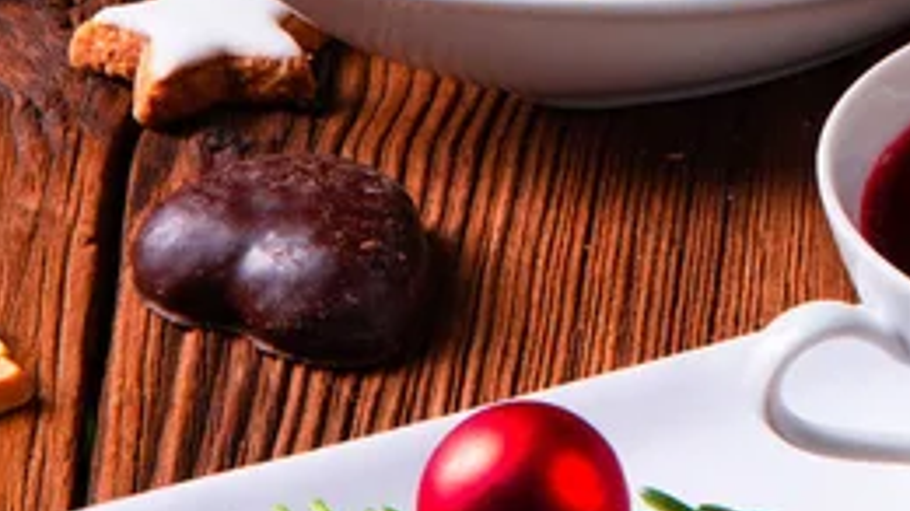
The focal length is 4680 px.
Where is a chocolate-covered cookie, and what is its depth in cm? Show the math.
Location: (292, 260)
Edges: (134, 232), (428, 281)
Span in pixels = sqrt((428 - 134)**2 + (281 - 232)**2) = 298 px
Physical span ~ 5.7 cm
Depth = focal length * physical span / span in pixels = 4680 * 5.7 / 298 = 89.5 cm
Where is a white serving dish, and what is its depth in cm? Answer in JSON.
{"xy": [705, 22], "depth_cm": 93.6}
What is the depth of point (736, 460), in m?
0.849
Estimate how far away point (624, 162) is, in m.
0.956
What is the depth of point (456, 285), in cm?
91.9
